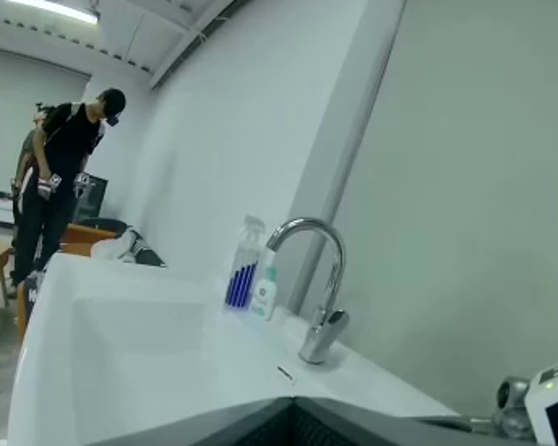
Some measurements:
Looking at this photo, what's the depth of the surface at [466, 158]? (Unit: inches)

20.4 inches.

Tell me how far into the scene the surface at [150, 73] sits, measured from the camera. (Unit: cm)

376.3 centimetres.

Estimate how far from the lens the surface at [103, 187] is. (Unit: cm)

308.2 centimetres.

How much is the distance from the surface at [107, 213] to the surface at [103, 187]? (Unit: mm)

527 millimetres.

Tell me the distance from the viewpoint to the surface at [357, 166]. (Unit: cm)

74.2 centimetres.

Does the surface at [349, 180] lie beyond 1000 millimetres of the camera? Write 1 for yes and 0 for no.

0

